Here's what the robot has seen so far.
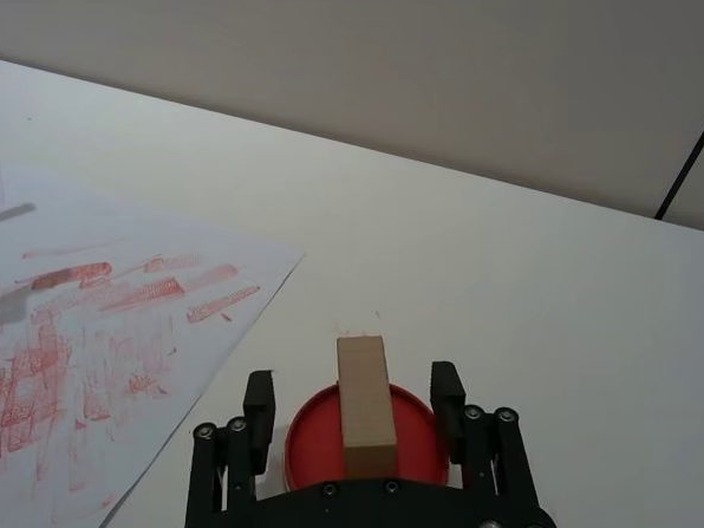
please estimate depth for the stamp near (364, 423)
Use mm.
144 millimeters
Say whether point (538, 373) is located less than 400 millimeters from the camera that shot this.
yes
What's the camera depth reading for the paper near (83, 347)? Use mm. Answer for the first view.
222 millimeters
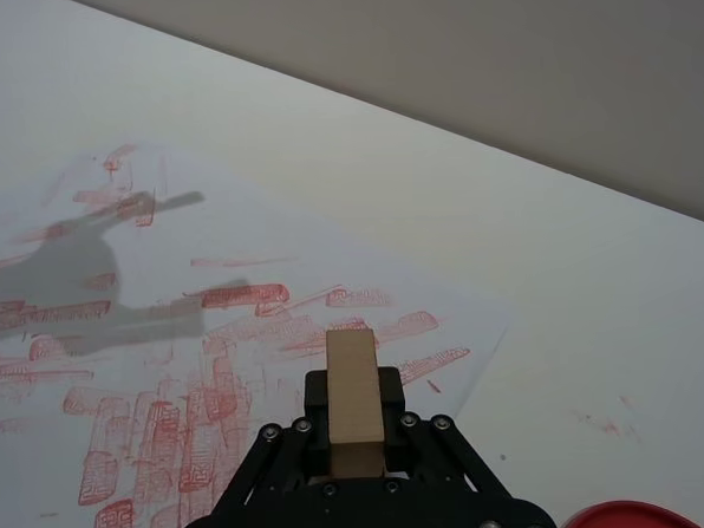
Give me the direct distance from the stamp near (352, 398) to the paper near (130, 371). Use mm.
103 millimeters
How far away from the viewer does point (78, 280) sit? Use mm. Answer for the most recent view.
227 millimeters
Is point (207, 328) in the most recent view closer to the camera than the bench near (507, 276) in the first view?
yes
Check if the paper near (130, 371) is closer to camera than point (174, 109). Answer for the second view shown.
yes
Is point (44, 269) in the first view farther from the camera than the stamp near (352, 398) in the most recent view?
yes
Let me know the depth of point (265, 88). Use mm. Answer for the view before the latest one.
410 millimeters
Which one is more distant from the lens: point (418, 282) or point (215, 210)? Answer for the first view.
point (215, 210)
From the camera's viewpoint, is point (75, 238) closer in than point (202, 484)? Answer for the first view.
no
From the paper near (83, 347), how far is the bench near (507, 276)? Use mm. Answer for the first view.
230 millimeters
